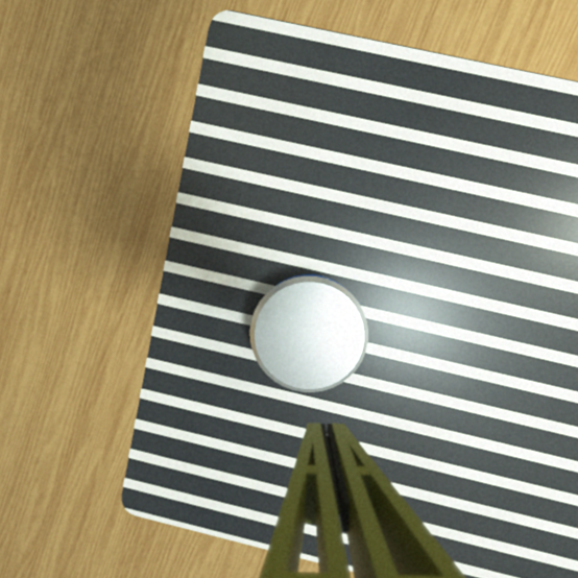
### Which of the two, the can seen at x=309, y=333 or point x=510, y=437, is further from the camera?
Point x=510, y=437 lies farther out.

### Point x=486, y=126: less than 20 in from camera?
yes

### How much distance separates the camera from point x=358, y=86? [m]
Roughly 0.244 m from the viewpoint.

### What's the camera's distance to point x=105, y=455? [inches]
It's roughly 11.1 in from the lens.

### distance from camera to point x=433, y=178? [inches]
The depth is 9.7 in.

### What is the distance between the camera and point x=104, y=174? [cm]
It's roughly 26.0 cm from the lens.

